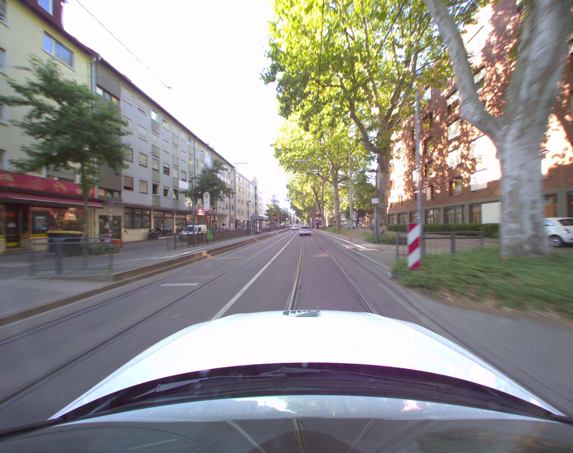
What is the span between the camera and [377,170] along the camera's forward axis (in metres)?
15.9

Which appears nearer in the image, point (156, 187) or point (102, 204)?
point (102, 204)

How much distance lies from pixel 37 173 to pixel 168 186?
1598 cm

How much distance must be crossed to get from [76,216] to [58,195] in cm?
371

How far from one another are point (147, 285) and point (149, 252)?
8291mm

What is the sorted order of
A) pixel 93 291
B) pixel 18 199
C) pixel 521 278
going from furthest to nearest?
pixel 18 199, pixel 93 291, pixel 521 278

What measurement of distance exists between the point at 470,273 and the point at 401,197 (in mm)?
36680

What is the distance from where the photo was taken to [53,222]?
1621cm

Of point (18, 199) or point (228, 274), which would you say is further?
point (18, 199)

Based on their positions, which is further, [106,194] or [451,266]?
[106,194]

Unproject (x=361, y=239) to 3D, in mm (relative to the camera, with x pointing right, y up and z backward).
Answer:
(5902, -985, -17631)

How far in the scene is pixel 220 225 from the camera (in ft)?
167

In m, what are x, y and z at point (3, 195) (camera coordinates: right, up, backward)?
(-14.36, 1.55, -12.45)

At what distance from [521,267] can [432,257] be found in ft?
5.09

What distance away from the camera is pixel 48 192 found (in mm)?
14846

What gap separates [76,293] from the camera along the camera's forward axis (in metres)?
5.15

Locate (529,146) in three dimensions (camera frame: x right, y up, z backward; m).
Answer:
(5.57, 1.82, -4.93)

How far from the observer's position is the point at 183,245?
47.0ft

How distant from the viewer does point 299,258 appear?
10452 millimetres

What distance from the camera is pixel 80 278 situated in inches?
249

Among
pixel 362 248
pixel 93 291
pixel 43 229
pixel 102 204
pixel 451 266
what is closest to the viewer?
pixel 451 266

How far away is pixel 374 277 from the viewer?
611 cm

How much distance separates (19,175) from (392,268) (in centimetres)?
1949
